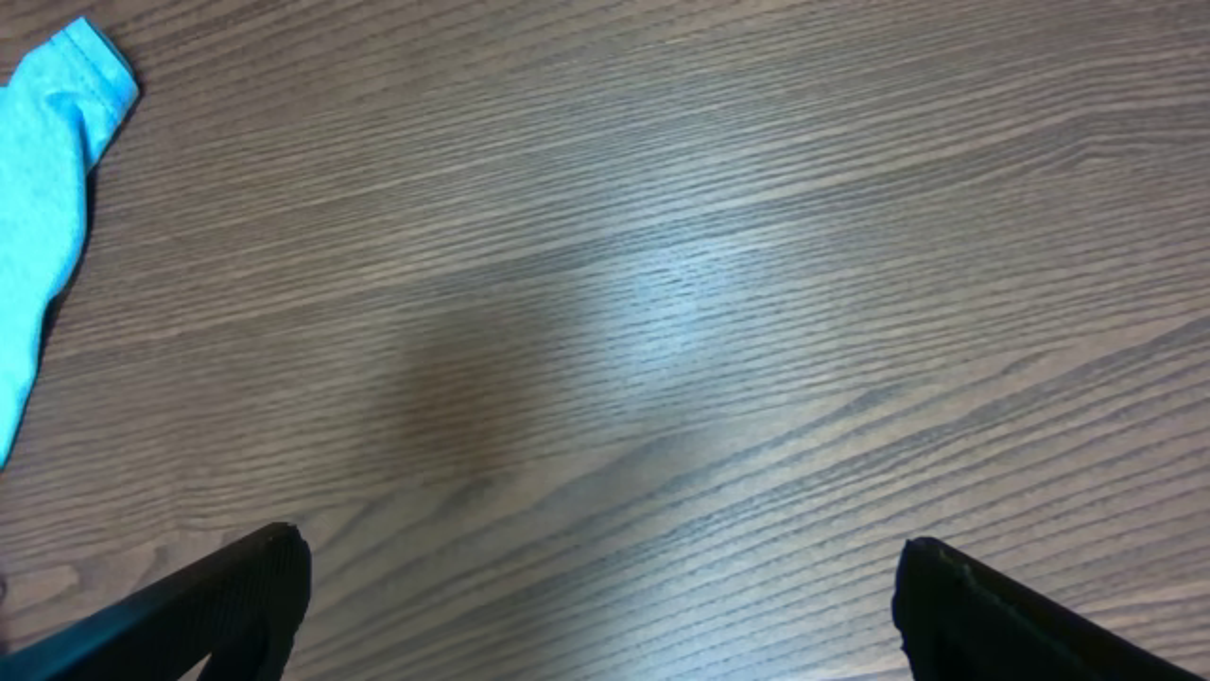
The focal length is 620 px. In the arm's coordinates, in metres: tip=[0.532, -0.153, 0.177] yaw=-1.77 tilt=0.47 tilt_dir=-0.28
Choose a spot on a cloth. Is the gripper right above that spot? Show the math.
Cloth: at (69, 95)
Where the gripper would land: (588, 423)
Gap right in the picture ≈ -0.216 m
Gap up in the picture ≈ 0.136 m
Picture right, in the arm's axes = (cos(yaw), sin(yaw)) = (cos(-1.77), sin(-1.77)) = (-0.198, -0.980)
Picture up, in the arm's axes = (-sin(yaw), cos(yaw)) = (0.980, -0.198)
Move = gap right · picture right + gap up · picture up = -0.216 · (-0.198, -0.980) + 0.136 · (0.980, -0.198) = (0.176, 0.185) m
New position = tip + move = (0.532, -0.153) + (0.176, 0.185) = (0.708, 0.032) m
Length of the move = √(0.176² + 0.185²) = 0.255 m
Lined up (within 0.02 m)? 0.255 ≥ 0.02, so no
